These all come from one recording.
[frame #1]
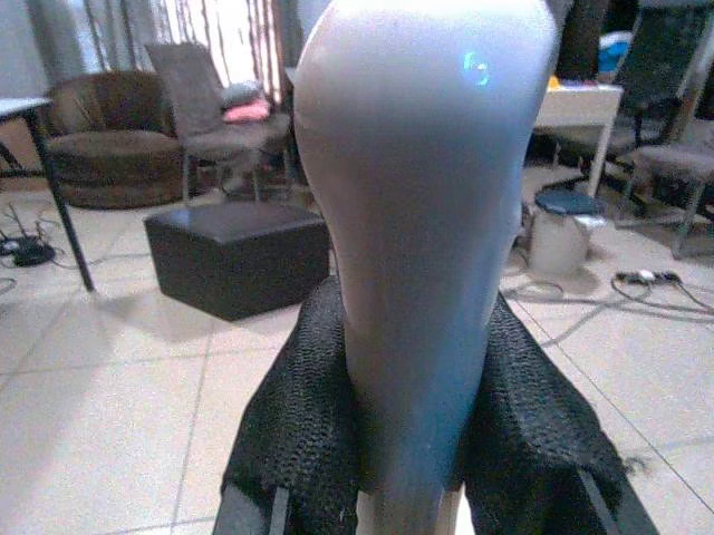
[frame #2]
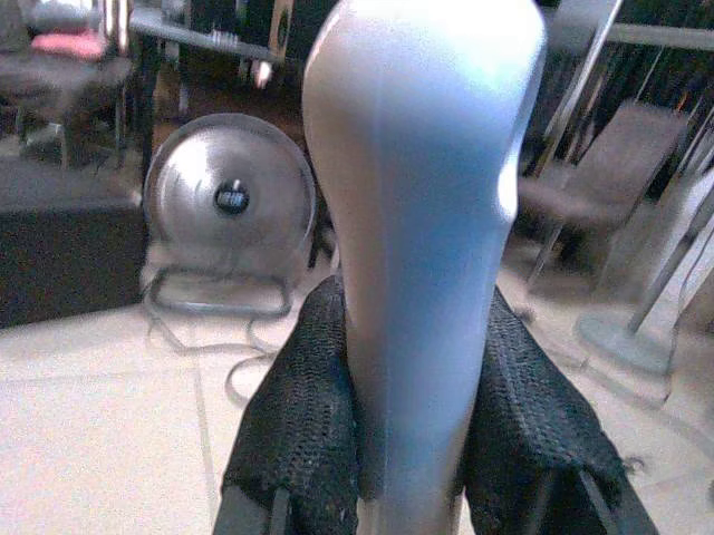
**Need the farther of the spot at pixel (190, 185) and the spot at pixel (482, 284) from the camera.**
The spot at pixel (190, 185)

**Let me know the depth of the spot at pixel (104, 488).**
29.2 inches

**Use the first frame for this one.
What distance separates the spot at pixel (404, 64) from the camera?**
2.5 inches

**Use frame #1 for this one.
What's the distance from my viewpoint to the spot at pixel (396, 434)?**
2.5 inches

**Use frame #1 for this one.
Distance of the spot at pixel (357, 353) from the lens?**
2.5 inches

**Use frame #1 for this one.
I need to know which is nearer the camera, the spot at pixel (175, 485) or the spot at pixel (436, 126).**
The spot at pixel (436, 126)

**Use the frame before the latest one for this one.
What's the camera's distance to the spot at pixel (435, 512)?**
3.1 inches

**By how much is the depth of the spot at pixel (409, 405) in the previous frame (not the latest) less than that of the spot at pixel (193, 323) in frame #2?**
41.6 inches

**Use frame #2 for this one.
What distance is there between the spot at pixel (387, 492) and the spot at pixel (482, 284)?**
1.4 inches

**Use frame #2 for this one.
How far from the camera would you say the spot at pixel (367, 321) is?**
2.4 inches

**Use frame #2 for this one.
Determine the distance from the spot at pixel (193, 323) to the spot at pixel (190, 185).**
13.3 inches

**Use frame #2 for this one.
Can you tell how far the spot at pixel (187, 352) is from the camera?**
40.3 inches

